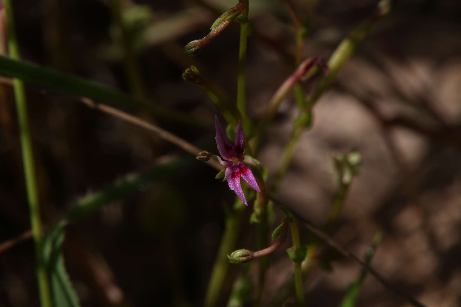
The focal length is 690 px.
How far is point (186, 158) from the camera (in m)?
0.140
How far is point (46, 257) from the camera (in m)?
0.122
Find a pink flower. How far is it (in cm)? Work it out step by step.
Pixel: (234, 160)
Opposite edges: (217, 117), (247, 204)
Apparent size = √((247 - 217)² + (204 - 117)²) = 92 px
True size ≈ 1.3 cm
Distance from the camera = focal length · true size / apparent size = 690 · 1.3 / 92 = 9.8 cm
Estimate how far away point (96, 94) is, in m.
0.125
